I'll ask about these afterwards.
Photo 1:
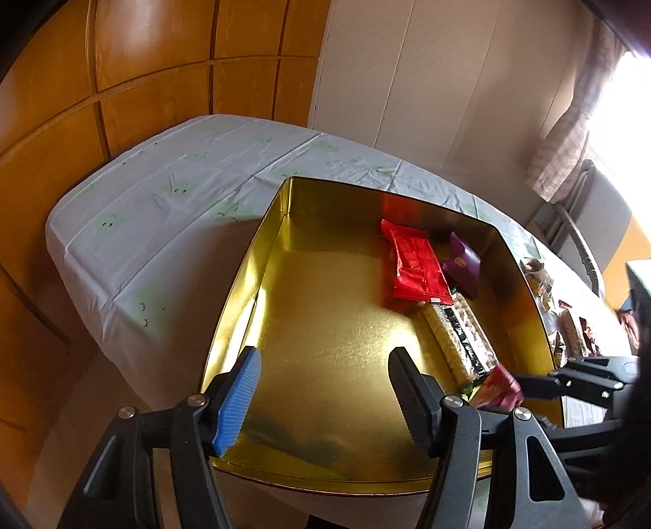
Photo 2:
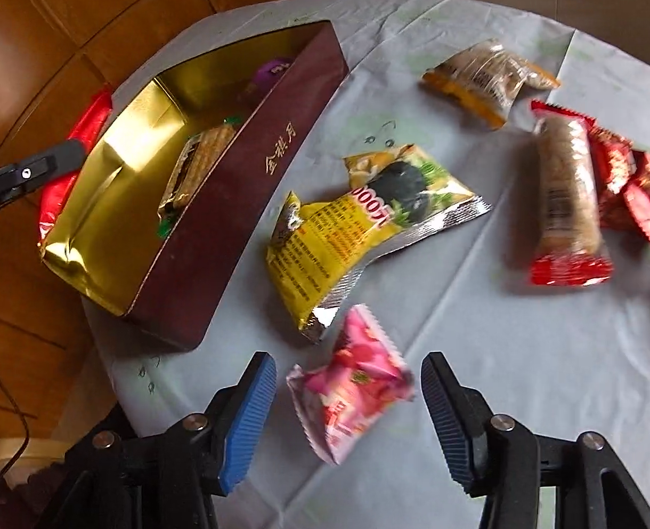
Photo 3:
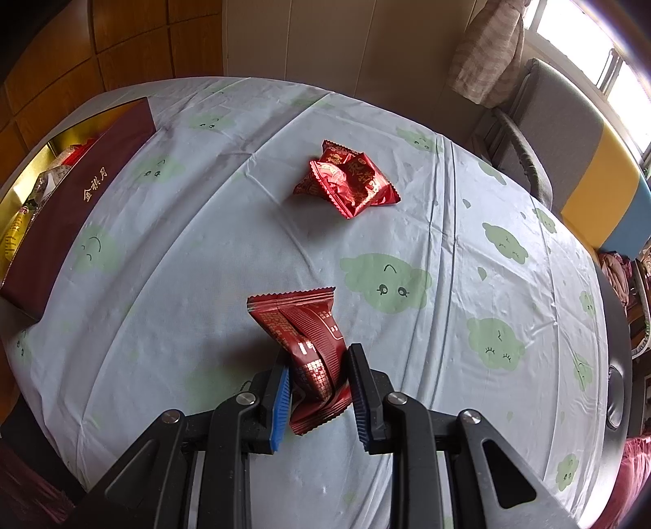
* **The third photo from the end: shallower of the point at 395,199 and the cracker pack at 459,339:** the cracker pack at 459,339
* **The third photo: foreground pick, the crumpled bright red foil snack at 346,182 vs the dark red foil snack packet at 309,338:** the dark red foil snack packet
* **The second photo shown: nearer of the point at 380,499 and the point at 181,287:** the point at 380,499
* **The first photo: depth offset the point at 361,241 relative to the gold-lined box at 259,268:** 6.4 cm
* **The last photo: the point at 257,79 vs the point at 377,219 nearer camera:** the point at 377,219
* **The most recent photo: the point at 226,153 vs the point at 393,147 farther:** the point at 393,147
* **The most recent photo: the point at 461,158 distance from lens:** 26.8 cm
